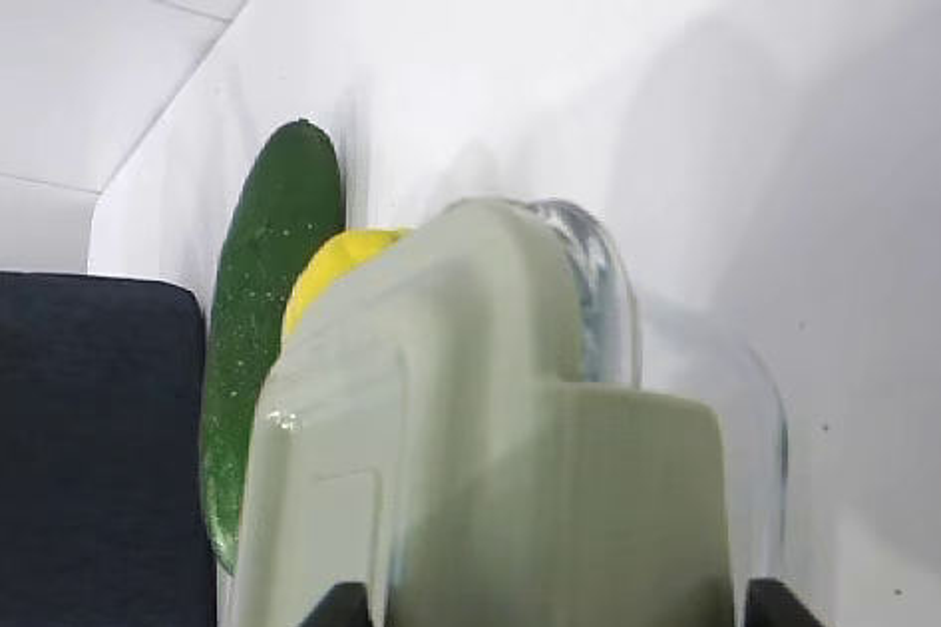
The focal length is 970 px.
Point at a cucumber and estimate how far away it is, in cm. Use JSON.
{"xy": [289, 209], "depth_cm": 35.0}
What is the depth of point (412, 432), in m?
0.110
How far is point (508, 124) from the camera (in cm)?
27.0
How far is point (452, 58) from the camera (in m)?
0.302
